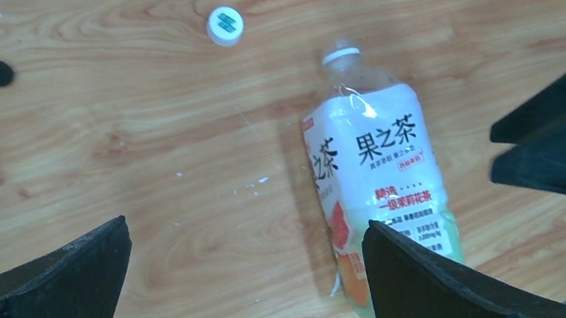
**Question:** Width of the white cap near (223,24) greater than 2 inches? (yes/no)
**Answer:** no

